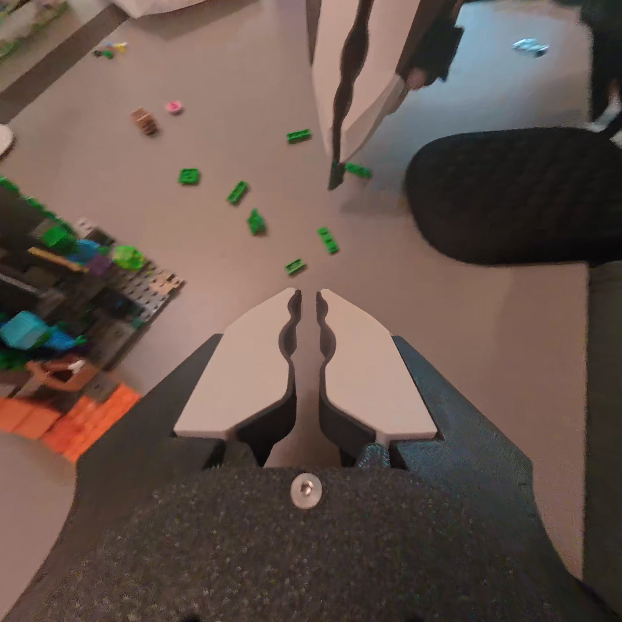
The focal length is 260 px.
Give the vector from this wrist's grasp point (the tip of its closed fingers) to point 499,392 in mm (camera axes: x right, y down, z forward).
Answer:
(123, 62, 24)

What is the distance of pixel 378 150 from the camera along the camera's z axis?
25.0 centimetres

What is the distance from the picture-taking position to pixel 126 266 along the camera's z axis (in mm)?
198

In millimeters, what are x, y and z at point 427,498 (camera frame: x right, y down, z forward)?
(22, 35, 48)

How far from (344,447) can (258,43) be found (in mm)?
453

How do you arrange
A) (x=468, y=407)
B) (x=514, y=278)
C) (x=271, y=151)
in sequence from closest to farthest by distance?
1. (x=468, y=407)
2. (x=514, y=278)
3. (x=271, y=151)

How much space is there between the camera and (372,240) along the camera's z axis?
0.699 feet

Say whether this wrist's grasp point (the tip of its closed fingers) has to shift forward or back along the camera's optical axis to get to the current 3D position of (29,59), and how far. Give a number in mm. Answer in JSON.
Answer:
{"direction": "forward", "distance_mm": 177}

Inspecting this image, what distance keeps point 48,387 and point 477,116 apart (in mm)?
424

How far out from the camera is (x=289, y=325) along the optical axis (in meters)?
0.099

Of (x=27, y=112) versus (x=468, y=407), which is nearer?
(x=468, y=407)

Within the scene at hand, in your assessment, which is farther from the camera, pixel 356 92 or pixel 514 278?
pixel 514 278

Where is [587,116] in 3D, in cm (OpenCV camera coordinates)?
(27.3, -19.3, 25.8)

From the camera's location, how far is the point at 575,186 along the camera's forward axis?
0.203 m

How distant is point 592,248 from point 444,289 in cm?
10.9

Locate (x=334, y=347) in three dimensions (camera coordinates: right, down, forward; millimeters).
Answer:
(8, 13, 90)

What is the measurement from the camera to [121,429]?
0.205 ft

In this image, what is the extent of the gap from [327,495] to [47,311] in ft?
0.791

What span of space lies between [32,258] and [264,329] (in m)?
0.196

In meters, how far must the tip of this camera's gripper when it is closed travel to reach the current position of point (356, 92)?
0.131

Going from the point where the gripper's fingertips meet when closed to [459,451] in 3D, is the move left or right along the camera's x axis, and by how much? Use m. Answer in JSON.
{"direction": "right", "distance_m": 0.035}

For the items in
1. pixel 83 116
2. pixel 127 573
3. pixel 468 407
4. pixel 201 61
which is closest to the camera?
pixel 127 573

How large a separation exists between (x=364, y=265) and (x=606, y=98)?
0.355 meters

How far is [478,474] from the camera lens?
5.6 centimetres

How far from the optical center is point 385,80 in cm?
15.2

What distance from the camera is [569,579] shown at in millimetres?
42
